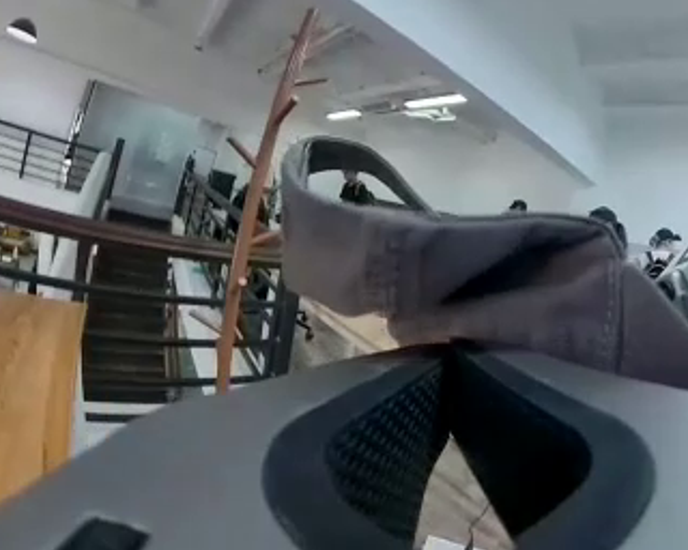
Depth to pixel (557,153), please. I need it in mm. about 2448 mm
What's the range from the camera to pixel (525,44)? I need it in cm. about 183.3 cm
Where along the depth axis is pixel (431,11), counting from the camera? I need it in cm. about 137.5 cm
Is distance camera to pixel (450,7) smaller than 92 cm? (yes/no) no
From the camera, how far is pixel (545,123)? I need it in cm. about 220.7 cm
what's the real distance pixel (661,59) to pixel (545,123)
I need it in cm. about 155.8 cm
